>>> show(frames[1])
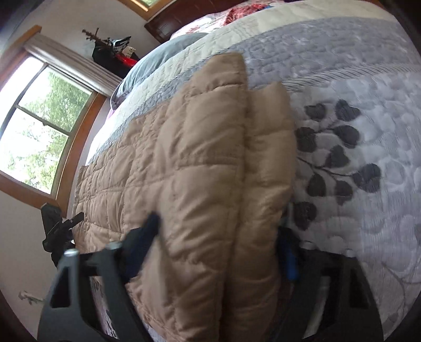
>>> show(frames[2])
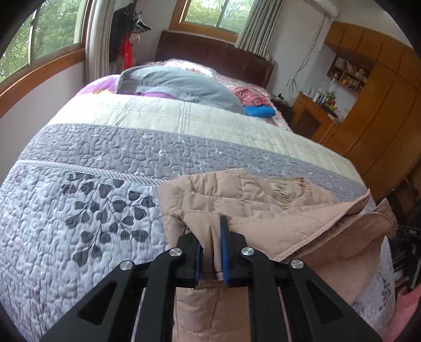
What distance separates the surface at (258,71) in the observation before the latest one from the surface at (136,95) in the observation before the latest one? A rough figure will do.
16 in
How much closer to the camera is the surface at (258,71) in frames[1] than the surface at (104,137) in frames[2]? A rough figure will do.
6 in
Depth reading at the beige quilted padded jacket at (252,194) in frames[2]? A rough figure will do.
11 in
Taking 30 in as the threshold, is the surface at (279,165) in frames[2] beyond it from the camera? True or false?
false
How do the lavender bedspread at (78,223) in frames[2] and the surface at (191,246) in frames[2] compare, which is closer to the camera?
the surface at (191,246) in frames[2]
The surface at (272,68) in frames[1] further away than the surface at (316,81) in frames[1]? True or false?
true
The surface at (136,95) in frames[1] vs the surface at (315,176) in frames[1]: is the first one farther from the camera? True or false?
true
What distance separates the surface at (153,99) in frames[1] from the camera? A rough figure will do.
11 in
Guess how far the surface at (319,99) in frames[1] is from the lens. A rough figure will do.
4 in
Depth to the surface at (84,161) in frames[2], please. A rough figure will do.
10 in
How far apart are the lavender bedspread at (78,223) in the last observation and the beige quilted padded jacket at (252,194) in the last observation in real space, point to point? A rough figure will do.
12 in
